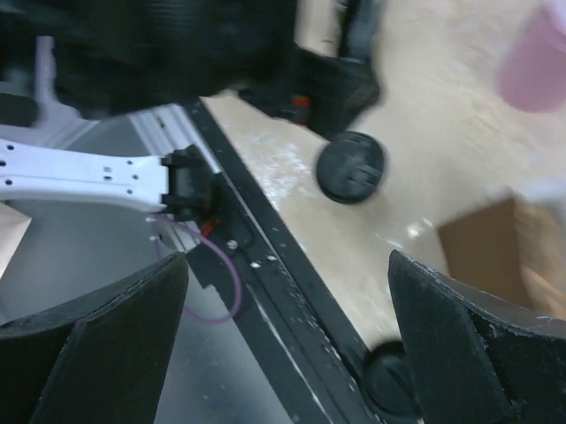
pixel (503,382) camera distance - 6.8 centimetres
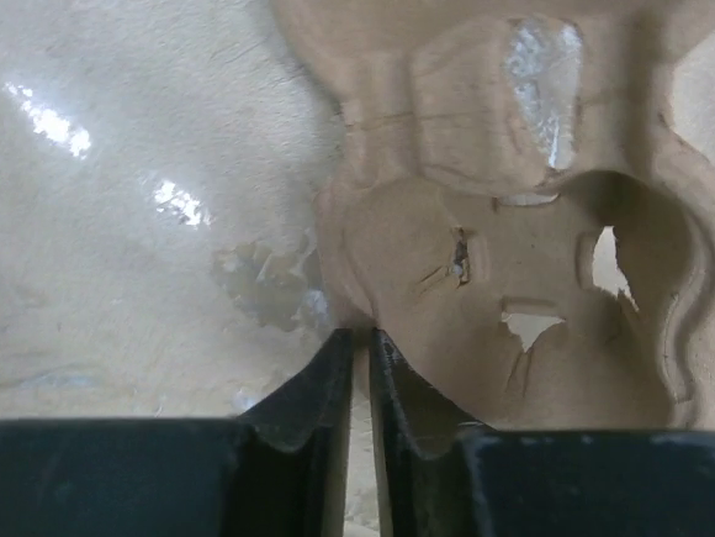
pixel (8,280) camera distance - 14.7 centimetres
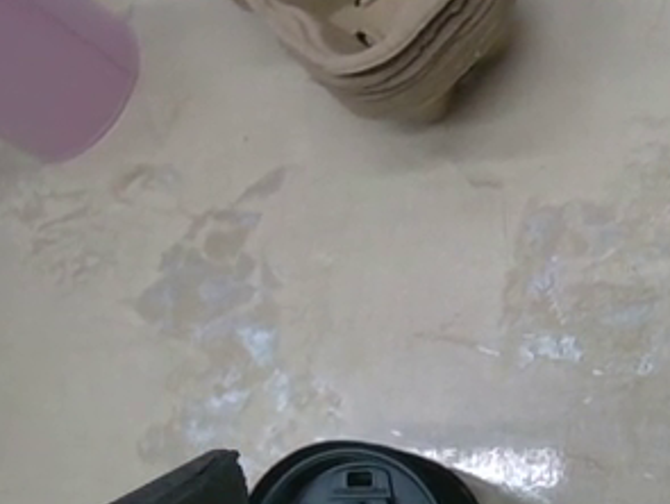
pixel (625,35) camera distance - 42.7 centimetres
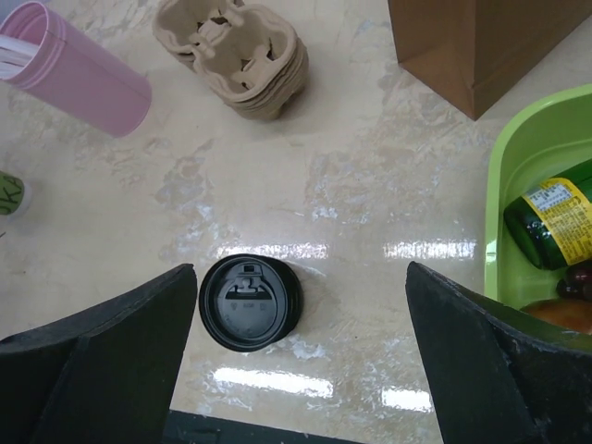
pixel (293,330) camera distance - 38.8 centimetres
